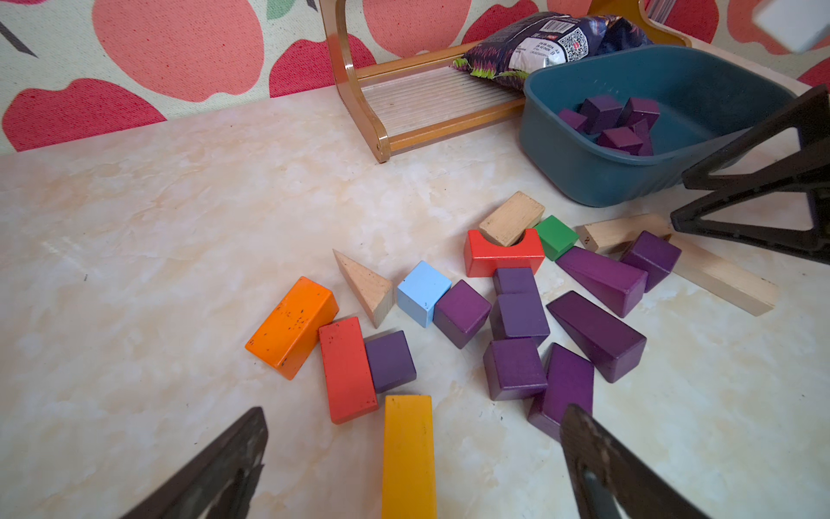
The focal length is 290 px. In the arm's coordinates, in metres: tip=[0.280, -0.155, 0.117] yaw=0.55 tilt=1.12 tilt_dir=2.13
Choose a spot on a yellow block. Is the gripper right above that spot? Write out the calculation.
Yellow block: pixel (409, 450)
Spot straight below the gripper: (412, 449)
Error right in the image ≈ -0.001 m
Error up in the image ≈ 0.000 m
Image right, in the arm's axes = (cos(yaw), sin(yaw)) = (cos(0.55), sin(0.55)) = (0.853, 0.523)
Image up, in the arm's axes = (-sin(yaw), cos(yaw)) = (-0.523, 0.853)
Move = error right · image right + error up · image up = -0.001 · (0.853, 0.523) + 0.000 · (-0.523, 0.853) = (-0.001, -0.001) m
New position = tip + move = (0.280, -0.155) + (-0.001, -0.001) = (0.279, -0.156) m
Length of the move = √((-0.001)² + (-0.001)²) = 0.001 m
Lined up (within 0.02 m)? 0.001 < 0.02, so yes
